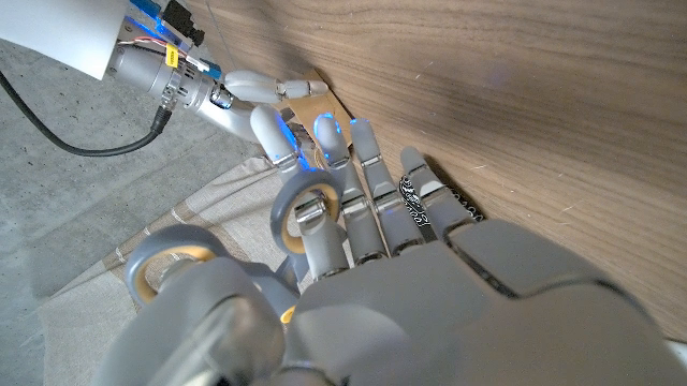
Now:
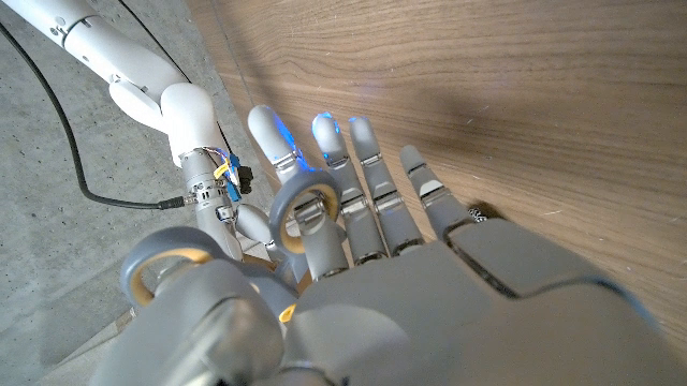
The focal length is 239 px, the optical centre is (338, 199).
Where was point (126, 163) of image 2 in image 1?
[88, 101]
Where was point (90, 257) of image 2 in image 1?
[66, 199]
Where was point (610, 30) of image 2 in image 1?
out of view
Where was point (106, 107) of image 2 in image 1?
hidden
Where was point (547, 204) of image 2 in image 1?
[476, 159]
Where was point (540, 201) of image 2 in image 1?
[470, 156]
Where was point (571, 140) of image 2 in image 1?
[494, 102]
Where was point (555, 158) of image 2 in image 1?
[482, 117]
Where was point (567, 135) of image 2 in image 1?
[491, 96]
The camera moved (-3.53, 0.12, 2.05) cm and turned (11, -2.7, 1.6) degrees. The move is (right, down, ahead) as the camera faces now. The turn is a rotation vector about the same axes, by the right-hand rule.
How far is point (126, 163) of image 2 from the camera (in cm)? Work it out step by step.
Same point in image 1: (88, 101)
Lens distortion: small, but non-square pixels can throw off triangulation
Depth ≈ 70.0 cm
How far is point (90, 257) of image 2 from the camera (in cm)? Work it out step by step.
Same point in image 1: (66, 199)
Lens distortion: small
Corrected for the turn = (66, 199) rotated by (-11, 2.7, -1.6) degrees = (86, 252)
Parallax in y = 252 - 257 = -5 px, too small to triangulate
Depth ≈ 73.2 cm
